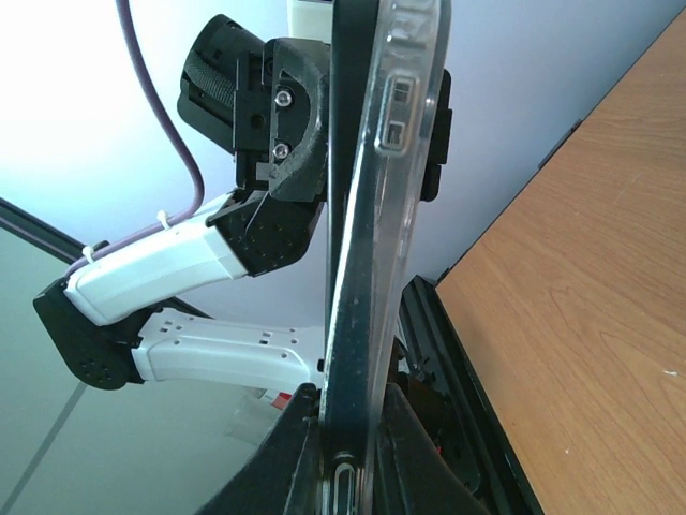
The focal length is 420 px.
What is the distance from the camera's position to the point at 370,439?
0.249 ft

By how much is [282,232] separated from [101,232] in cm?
53.2

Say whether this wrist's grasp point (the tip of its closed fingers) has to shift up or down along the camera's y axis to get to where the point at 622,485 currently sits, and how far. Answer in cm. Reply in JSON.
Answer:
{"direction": "down", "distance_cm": 11.9}

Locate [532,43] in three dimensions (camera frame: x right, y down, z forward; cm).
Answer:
(26.7, -29.8, 58.5)

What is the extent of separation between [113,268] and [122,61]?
38.0 centimetres

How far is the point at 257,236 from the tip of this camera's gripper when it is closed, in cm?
22.4

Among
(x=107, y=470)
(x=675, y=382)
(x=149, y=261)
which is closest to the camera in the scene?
(x=675, y=382)

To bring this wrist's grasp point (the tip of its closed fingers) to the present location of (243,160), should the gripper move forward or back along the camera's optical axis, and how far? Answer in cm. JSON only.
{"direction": "forward", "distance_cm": 11.0}

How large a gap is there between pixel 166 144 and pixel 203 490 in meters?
0.845

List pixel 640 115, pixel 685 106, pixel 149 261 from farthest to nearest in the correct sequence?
pixel 640 115 > pixel 685 106 > pixel 149 261

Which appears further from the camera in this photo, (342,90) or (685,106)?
(685,106)

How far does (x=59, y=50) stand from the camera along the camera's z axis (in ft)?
1.890

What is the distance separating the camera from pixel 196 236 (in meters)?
0.323

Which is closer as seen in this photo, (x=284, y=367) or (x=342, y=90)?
(x=342, y=90)

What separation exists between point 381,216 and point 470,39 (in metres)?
0.615

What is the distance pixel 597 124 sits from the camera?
1.710 feet

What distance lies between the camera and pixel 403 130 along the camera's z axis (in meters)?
0.070

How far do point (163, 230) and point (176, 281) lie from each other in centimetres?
4.5

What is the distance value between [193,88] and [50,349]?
0.839 meters

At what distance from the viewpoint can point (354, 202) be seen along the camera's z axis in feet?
0.237

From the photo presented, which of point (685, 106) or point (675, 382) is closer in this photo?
point (675, 382)

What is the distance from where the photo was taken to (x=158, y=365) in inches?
16.08

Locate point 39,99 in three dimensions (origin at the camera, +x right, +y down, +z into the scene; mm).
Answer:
(-440, -226, 601)

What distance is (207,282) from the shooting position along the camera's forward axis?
35.0 centimetres

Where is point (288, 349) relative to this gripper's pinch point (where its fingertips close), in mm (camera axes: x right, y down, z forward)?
(-53, 57, 306)

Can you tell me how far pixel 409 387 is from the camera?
1.384 ft

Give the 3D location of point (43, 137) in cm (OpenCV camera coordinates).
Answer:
(-45.1, -17.7, 62.5)
